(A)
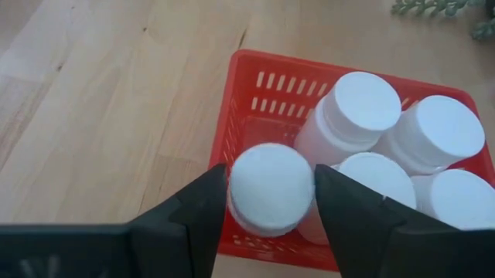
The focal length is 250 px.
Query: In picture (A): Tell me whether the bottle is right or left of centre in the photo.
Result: Right.
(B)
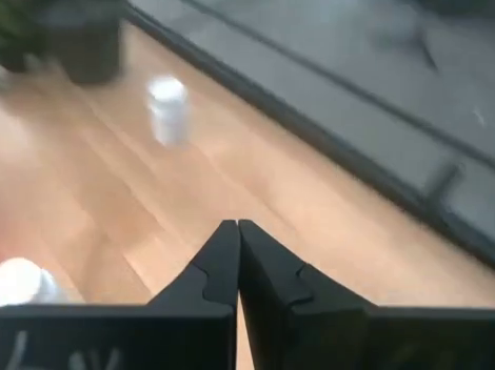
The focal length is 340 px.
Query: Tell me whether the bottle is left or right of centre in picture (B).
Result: Left.
